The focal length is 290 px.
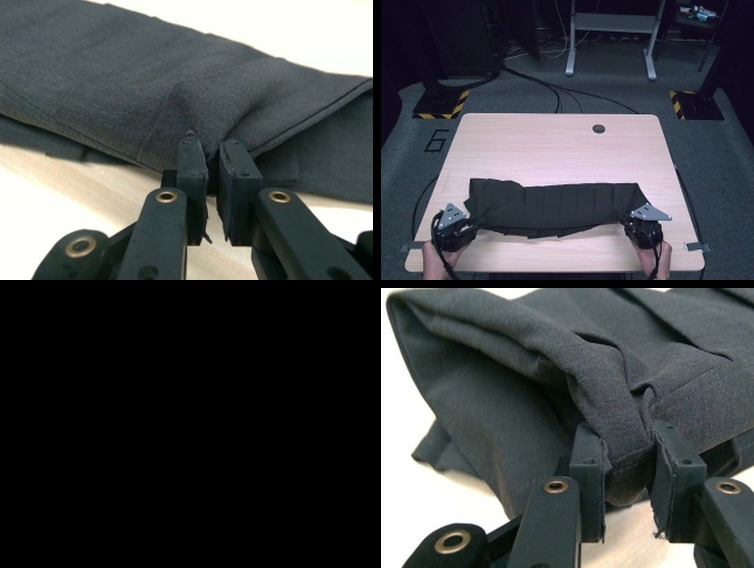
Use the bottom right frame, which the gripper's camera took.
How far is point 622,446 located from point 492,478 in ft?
0.319

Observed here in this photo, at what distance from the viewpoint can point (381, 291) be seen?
0.940 feet

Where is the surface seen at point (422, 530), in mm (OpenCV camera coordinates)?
(-78, 56, 164)

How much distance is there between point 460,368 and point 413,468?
6.8 centimetres

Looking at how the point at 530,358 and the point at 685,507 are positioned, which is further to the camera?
the point at 530,358

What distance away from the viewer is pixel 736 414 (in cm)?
13.2

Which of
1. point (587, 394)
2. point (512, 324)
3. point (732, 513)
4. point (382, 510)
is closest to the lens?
point (732, 513)

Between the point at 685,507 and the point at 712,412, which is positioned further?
the point at 712,412

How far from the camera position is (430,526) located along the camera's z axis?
0.165 m

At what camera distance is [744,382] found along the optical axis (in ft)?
0.444

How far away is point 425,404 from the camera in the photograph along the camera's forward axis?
0.701 feet

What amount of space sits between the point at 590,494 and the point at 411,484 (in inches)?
5.62

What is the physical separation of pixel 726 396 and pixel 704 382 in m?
0.013

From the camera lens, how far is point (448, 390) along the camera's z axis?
190 millimetres

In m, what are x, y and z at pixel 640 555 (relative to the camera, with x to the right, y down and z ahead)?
(0.045, 0.077, 0.167)

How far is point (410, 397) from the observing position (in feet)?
0.711

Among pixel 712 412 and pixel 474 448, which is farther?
pixel 474 448

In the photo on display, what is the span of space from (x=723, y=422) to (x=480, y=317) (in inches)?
4.88

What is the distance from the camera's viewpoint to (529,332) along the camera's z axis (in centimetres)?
11.6

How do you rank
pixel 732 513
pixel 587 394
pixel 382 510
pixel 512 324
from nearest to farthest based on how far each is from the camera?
1. pixel 732 513
2. pixel 587 394
3. pixel 512 324
4. pixel 382 510

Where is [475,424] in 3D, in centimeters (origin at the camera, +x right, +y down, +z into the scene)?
(-5.3, -0.2, 17.5)

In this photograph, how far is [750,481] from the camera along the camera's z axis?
19.3 cm

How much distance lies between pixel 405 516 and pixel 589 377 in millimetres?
138
